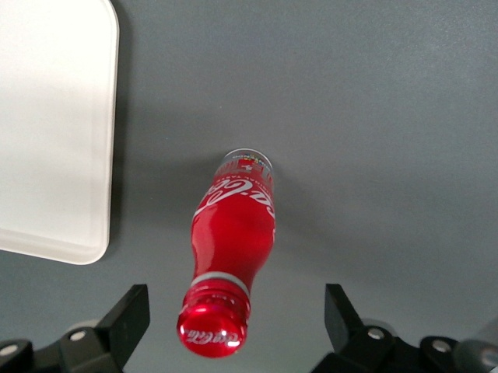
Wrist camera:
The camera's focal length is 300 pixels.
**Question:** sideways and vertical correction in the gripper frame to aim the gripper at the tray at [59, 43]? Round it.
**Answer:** Left 6in and up 6in.

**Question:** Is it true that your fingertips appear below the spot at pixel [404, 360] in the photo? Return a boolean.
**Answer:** False.

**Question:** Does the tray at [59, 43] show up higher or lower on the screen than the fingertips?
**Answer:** Higher.

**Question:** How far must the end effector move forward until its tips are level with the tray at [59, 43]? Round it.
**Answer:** 4in.

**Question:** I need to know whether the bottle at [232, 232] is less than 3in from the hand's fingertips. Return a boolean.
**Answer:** True

